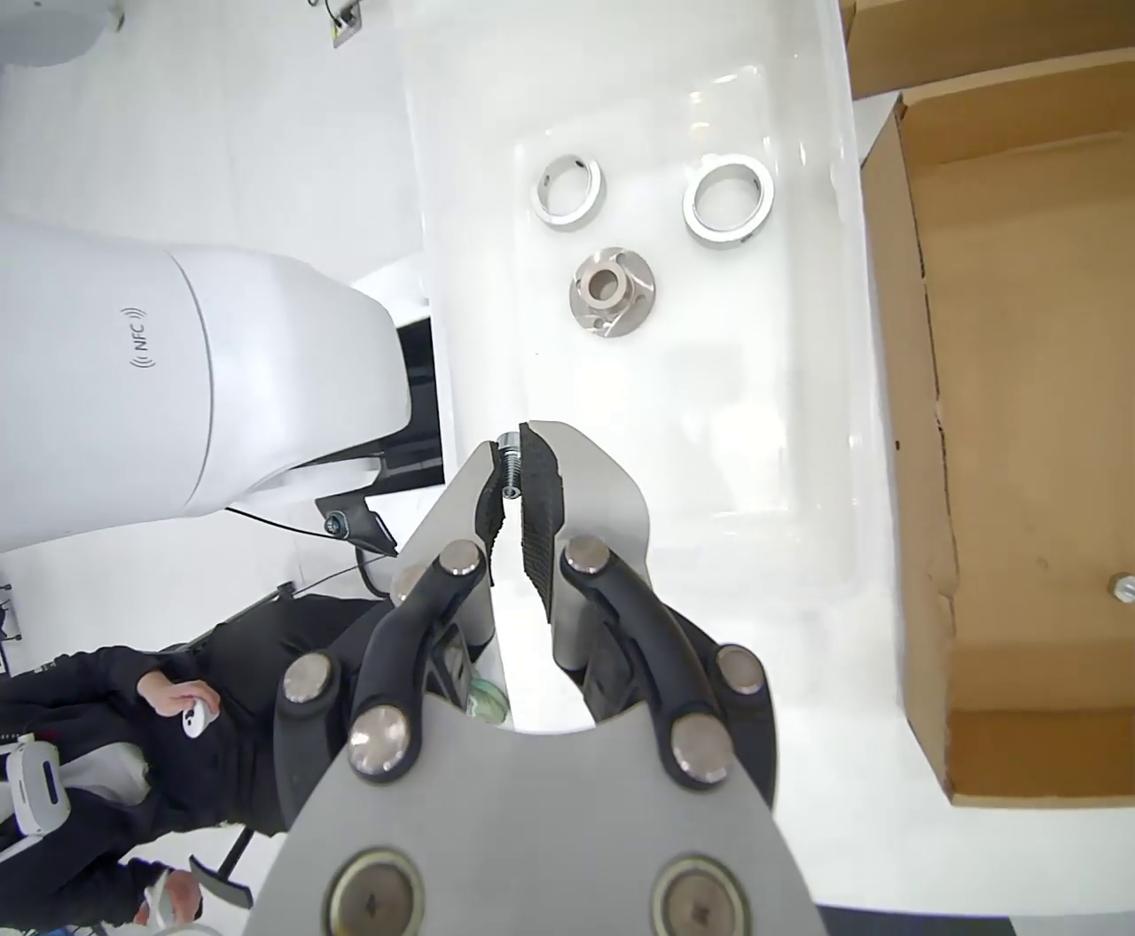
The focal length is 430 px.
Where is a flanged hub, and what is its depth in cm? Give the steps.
Position in the image: (634, 297)
Edge pixels: (612, 247), (612, 337)
Apparent size = 337 - 247 = 90 px
True size ≈ 5.5 cm
Distance = focal length · true size / apparent size = 430 · 5.5 / 90 = 26.3 cm
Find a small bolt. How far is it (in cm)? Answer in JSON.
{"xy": [507, 461], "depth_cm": 12.7}
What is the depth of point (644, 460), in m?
0.29
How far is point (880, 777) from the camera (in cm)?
24.3
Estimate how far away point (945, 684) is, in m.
0.17
